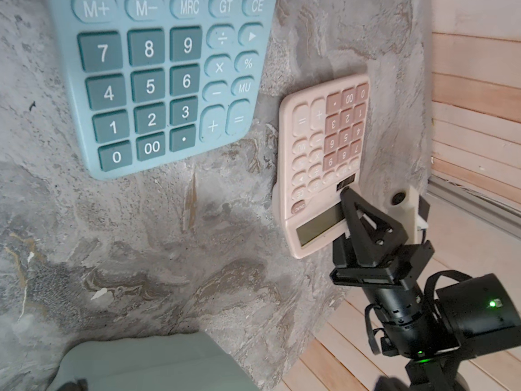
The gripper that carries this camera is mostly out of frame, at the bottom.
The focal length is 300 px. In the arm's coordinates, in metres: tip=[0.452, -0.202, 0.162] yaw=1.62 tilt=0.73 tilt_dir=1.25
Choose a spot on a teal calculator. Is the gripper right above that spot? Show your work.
Teal calculator: at (162, 73)
Where the gripper would land: (77, 183)
Error right in the image ≈ 0.052 m
Error up in the image ≈ 0.053 m
Image right, in the arm's axes = (cos(yaw), sin(yaw)) = (cos(1.62), sin(1.62)) = (-0.049, 0.999)
Image up, in the arm's axes = (-sin(yaw), cos(yaw)) = (-0.999, -0.049)
Move = error right × image right + error up × image up = 0.052 × (-0.049, 0.999) + 0.053 × (-0.999, -0.049) = (-0.055, 0.049) m
Goal = tip + move = (0.452, -0.202) + (-0.055, 0.049) = (0.397, -0.153) m
Length of the move = √((-0.055)² + 0.049²) = 0.074 m
Lined up (within 0.02 m)? 0.074 ≥ 0.02, so no
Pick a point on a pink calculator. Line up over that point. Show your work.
Pink calculator: at (324, 149)
Where the gripper would land: (77, 183)
Error right in the image ≈ 0.208 m
Error up in the image ≈ -0.039 m (measured in the arm's xy plane; from this camera angle, the point appears above the landing spot)
Image right, in the arm's axes = (cos(yaw), sin(yaw)) = (cos(1.62), sin(1.62)) = (-0.049, 0.999)
Image up, in the arm's axes = (-sin(yaw), cos(yaw)) = (-0.999, -0.049)
Move = error right × image right + error up × image up = 0.208 × (-0.049, 0.999) + (-0.039) × (-0.999, -0.049) = (0.029, 0.210) m
Goal = tip + move = (0.452, -0.202) + (0.029, 0.210) = (0.481, 0.008) m
Length of the move = √(0.029² + 0.210²) = 0.212 m
Lined up before moving (within 0.02 m)? 0.212 ≥ 0.02, so no
